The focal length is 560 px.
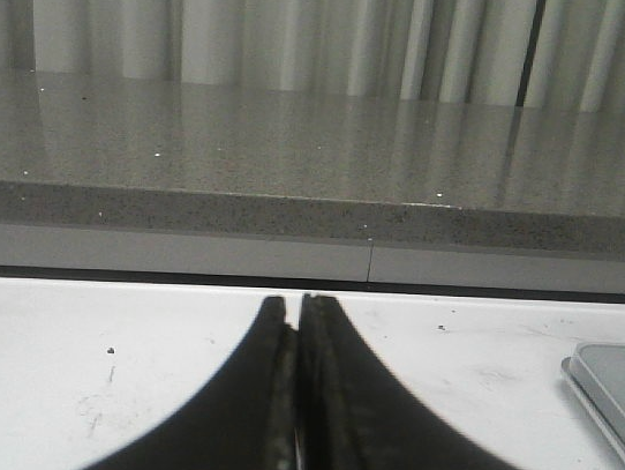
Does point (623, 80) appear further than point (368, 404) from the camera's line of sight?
Yes

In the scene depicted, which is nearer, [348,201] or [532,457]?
[532,457]

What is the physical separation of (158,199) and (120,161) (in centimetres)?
9.6

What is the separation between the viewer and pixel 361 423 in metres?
0.070

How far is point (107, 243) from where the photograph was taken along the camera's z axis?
1.753 feet

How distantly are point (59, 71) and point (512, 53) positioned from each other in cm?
85.3

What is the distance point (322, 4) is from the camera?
1.030 m

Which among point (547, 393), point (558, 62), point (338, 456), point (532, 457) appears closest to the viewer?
point (338, 456)

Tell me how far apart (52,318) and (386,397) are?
0.461m

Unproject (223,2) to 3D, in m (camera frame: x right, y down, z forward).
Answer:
(-0.159, -0.412, 0.988)

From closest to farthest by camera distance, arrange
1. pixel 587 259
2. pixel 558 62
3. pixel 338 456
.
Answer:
1. pixel 338 456
2. pixel 587 259
3. pixel 558 62

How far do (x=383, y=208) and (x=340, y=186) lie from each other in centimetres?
5.6

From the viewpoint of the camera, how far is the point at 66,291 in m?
0.517

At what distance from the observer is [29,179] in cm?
50.5

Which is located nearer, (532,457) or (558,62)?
(532,457)

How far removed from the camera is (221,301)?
1.711 ft

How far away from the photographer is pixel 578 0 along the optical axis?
42.33 inches

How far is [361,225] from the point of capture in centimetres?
53.2

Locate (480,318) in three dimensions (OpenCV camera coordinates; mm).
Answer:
(156, 77, 536)

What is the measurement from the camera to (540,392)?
442 millimetres

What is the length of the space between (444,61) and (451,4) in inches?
4.15

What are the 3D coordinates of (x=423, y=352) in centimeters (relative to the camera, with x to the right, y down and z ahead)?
(9.2, 9.7, 47.6)

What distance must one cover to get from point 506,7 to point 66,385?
3.261 feet
